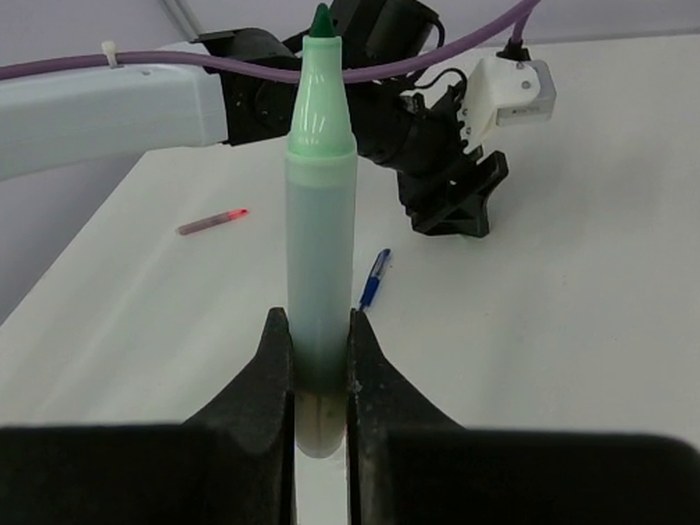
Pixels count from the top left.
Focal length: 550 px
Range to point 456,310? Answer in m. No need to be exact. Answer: 0.49 meters
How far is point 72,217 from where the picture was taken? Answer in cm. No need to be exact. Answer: 86 centimeters
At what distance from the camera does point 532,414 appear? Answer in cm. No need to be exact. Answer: 41 centimeters
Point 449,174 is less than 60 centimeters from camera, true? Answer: Yes
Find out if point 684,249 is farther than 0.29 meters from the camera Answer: Yes
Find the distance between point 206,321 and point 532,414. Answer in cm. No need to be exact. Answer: 35 centimeters
